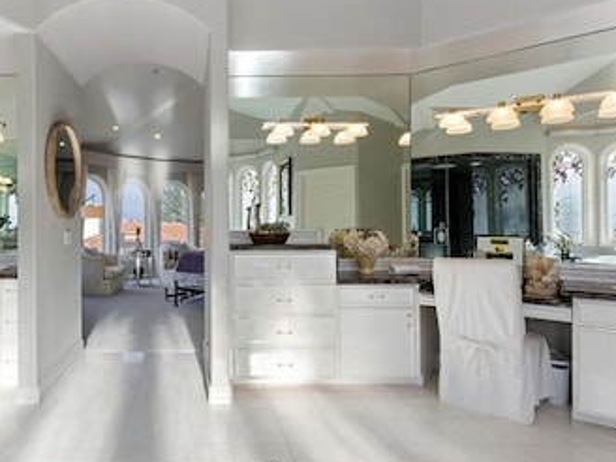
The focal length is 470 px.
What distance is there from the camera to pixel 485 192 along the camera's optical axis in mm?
4498

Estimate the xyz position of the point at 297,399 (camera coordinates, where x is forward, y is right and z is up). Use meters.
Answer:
(3.55, -0.13, -1.24)

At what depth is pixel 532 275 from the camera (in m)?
3.85

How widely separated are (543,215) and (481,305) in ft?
4.25

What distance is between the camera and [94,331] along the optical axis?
519 centimetres

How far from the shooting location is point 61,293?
144 inches

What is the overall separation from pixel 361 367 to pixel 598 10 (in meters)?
3.02

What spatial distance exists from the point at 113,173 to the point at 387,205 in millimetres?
7503

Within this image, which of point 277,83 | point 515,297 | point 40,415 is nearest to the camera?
point 40,415

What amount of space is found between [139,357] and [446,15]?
3.97 metres

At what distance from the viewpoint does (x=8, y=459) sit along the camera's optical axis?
225 cm

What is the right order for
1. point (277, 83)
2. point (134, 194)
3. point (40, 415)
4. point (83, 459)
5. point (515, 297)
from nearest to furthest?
1. point (83, 459)
2. point (40, 415)
3. point (515, 297)
4. point (277, 83)
5. point (134, 194)

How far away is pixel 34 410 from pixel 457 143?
4059 millimetres

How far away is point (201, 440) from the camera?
2.73 meters

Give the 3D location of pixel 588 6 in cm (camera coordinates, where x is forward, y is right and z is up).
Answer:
(375, 182, 154)

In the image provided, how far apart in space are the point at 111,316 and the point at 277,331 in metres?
3.53

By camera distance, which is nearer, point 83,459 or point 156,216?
point 83,459

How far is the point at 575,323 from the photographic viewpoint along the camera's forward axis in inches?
141

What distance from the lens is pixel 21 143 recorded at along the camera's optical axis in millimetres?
3003

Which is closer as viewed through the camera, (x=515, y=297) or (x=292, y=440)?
(x=292, y=440)

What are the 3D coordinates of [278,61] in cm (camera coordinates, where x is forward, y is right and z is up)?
(400, -29, 145)

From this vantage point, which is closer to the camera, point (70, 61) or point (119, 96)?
point (70, 61)

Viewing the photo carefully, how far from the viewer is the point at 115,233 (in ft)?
32.8
